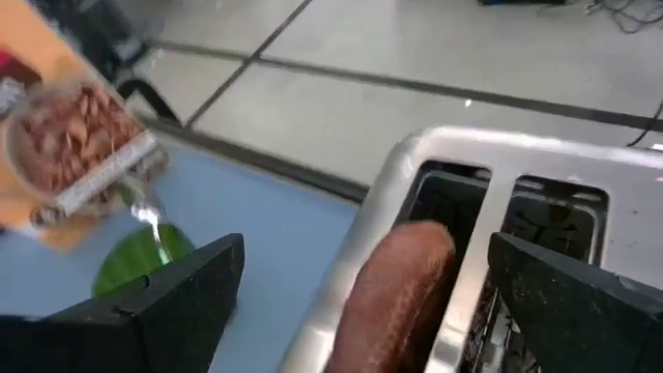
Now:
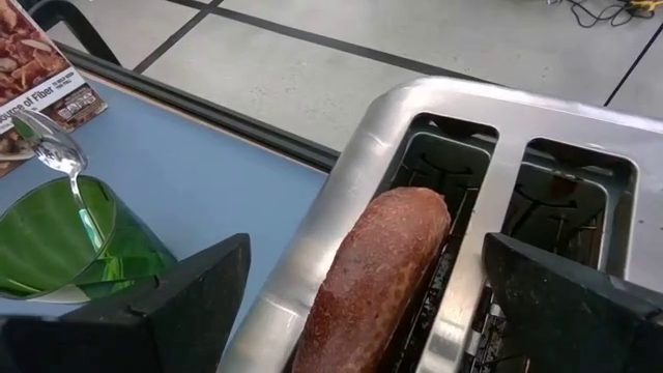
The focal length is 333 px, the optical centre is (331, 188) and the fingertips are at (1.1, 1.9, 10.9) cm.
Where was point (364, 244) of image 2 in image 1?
[376, 268]
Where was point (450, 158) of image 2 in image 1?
[458, 193]
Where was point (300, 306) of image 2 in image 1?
[333, 327]
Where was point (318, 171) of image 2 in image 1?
[355, 206]
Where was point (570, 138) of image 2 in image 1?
[552, 173]
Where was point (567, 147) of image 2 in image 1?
[549, 181]
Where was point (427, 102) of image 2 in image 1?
[433, 149]
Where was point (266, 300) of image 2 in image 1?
[308, 327]
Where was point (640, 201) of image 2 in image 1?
[612, 223]
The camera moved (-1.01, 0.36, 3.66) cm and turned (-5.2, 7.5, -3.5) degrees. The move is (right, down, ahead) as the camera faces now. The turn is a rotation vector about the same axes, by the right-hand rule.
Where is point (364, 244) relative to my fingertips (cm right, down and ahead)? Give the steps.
Same point in image 1: (376, 268)
Lens distortion: small
Corrected for the turn = (376, 268) rotated by (5.2, -7.5, 3.5) degrees = (328, 237)
Parallax in x = 328 − 364 = -36 px
Pixels from centre = 328 − 331 = -3 px
Depth = (focal length × move right − pixels from centre × move ahead) / parallax = (333 × (-1.01) − (-3) × 3.66) / (-36) = (-336.33 − (-10.98)) / (-36) = -325.35 / (-36) = 9.0 cm
Right of the camera = (x − centre x) × depth / focal length = (364 − 331) × 9.0 / 333 = 0.9 cm
Down from the camera = (y − centre y) × depth / focal length = (244 − 188) × 9.0 / 333 = 1.5 cm
Offset = (right, down, depth) − fingertips = (0.9, 1.5, 9.0) − (1.1, 1.9, 10.9) = (-0.2, -0.4, -1.9) cm
Would the fingertips close on that exact spot? yes
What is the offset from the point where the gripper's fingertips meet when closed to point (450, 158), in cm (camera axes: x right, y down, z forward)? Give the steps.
Same point in image 1: (458, 193)
Lens distortion: small
Corrected for the turn = (458, 193) rotated by (5.2, -7.5, 3.5) degrees = (411, 169)
Parallax in x = 411 − 450 = -39 px
Pixels from centre = 411 − 331 = 80 px
Depth = (focal length × move right − pixels from centre × move ahead) / parallax = (333 × (-1.01) − 80 × 3.66) / (-39) = (-336.33 − 292.8) / (-39) = -629.13 / (-39) = 16.1 cm
Right of the camera = (x − centre x) × depth / focal length = (450 − 331) × 16.1 / 333 = 5.8 cm
Down from the camera = (y − centre y) × depth / focal length = (158 − 188) × 16.1 / 333 = -1.5 cm
Offset = (right, down, depth) − fingertips = (5.8, -1.5, 16.1) − (1.1, 1.9, 10.9) = (4.7, -3.4, 5.2) cm
Would the fingertips close on that exact spot? no
